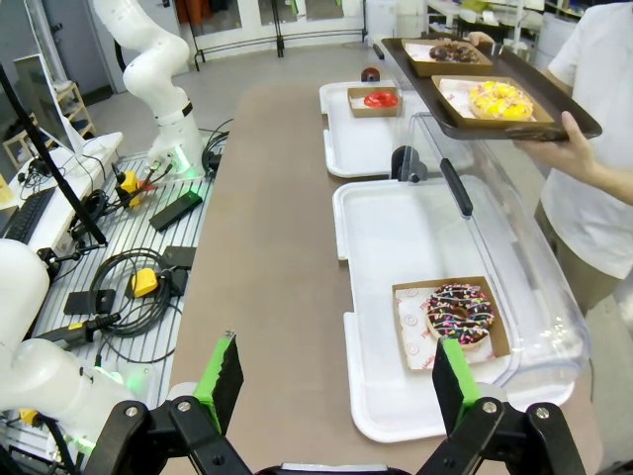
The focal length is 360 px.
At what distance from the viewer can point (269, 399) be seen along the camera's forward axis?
0.44m

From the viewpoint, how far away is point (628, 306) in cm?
136.1

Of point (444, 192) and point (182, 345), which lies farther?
point (444, 192)

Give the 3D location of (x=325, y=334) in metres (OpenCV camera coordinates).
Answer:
(0.006, 0.127, 0.496)

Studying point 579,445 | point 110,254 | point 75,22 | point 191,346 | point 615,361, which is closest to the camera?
point 579,445

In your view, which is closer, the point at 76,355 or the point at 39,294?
the point at 39,294

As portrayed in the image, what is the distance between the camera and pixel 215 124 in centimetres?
274.1

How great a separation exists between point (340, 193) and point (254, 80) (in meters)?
3.18

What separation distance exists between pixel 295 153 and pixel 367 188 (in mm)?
224

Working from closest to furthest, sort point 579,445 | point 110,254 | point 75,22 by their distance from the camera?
point 579,445, point 110,254, point 75,22

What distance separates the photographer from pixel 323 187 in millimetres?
709

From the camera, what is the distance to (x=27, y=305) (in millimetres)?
346

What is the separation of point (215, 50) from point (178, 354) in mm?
4386

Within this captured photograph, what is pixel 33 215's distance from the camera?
90.4 centimetres

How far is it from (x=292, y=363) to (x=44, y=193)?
43.78 inches

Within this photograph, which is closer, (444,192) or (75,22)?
(444,192)

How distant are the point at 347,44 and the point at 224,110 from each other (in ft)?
6.68

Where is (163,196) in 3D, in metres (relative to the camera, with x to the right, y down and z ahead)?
(-0.468, -0.144, 0.988)

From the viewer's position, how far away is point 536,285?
0.32 meters

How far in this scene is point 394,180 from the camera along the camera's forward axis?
26.60 inches

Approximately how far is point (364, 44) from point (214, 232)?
4.12 m

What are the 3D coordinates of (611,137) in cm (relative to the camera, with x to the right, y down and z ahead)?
(48.5, -18.0, 44.0)

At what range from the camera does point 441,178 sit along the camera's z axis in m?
0.67
